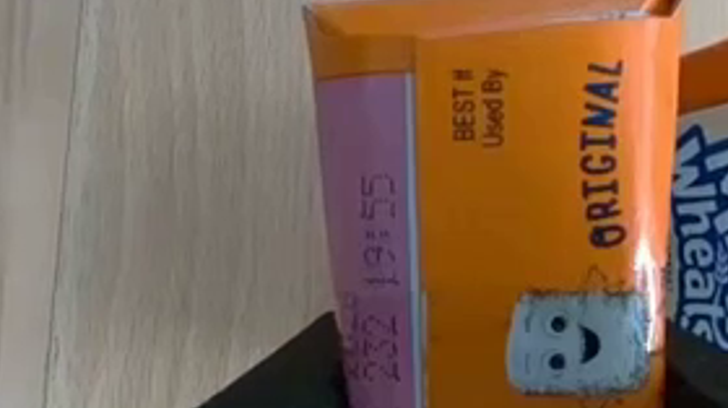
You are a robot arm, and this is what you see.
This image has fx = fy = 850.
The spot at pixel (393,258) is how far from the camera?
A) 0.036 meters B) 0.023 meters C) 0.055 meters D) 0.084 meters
D
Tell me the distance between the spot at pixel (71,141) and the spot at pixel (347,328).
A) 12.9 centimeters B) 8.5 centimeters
A
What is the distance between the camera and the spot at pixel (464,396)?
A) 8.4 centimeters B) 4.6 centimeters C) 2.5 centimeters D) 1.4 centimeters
A
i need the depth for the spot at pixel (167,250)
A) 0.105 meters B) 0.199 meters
B
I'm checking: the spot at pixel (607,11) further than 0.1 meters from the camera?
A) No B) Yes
A
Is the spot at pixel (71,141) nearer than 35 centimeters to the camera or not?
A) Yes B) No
A
